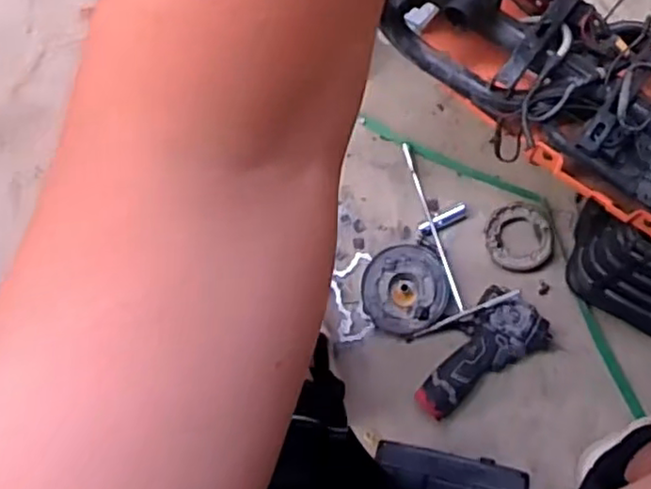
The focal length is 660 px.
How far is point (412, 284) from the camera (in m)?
0.98
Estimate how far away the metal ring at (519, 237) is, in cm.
101.3
